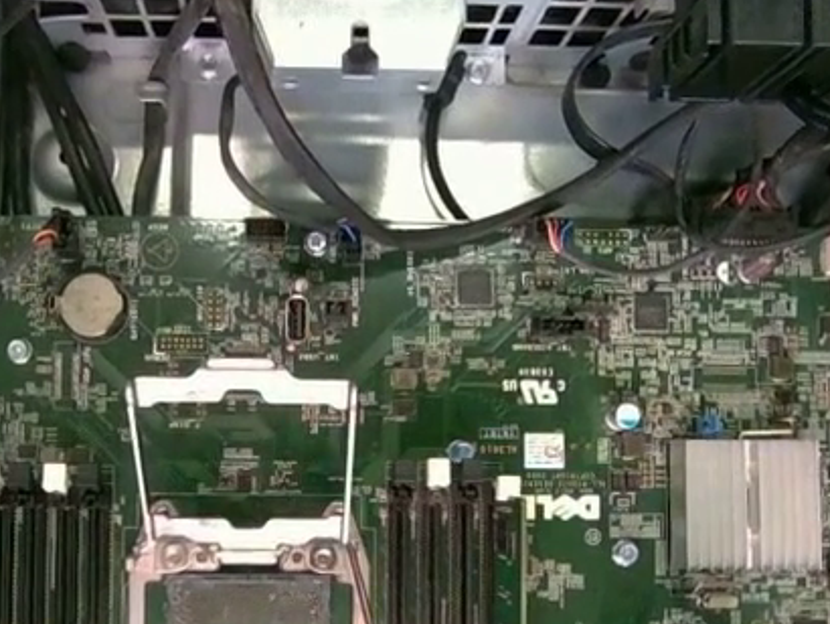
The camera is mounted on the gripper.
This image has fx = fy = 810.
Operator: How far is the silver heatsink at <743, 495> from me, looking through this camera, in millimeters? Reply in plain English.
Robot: Relative to the camera, the silver heatsink at <743, 495> sits at a depth of 250 millimeters.
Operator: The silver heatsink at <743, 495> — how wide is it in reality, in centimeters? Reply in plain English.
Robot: The real width of the silver heatsink at <743, 495> is roughly 4.5 centimeters.
